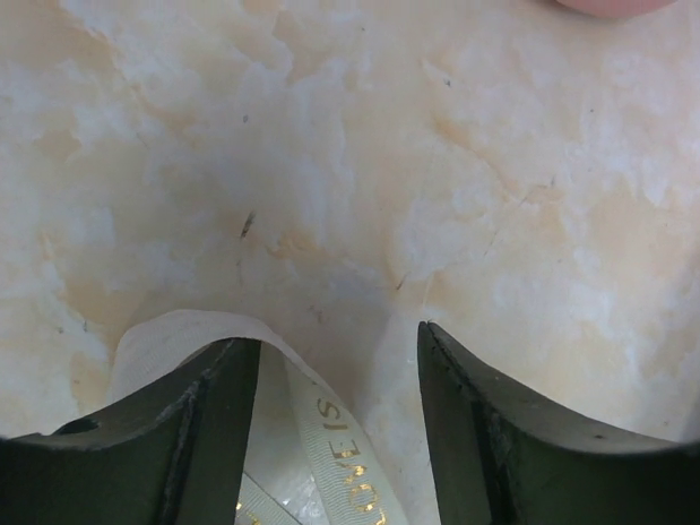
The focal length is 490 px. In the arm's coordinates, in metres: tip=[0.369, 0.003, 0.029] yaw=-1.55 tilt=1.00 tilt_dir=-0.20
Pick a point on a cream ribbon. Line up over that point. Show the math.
Cream ribbon: pixel (160, 344)
Where the gripper would land: (325, 333)
Error right in the picture ≈ -0.050 m
Error up in the picture ≈ -0.002 m
Picture right, in the arm's axes = (cos(yaw), sin(yaw)) = (cos(-1.55), sin(-1.55)) = (0.021, -1.000)
Picture up, in the arm's axes = (-sin(yaw), cos(yaw)) = (1.000, 0.021)
Move = error right × picture right + error up × picture up = -0.050 × (0.021, -1.000) + (-0.002) × (1.000, 0.021) = (-0.003, 0.050) m
Target = tip + move = (0.369, 0.003) + (-0.003, 0.050) = (0.366, 0.053) m
Length of the move = √((-0.003)² + 0.050²) = 0.050 m
Already lined up (within 0.02 m)? 0.050 ≥ 0.02, so no
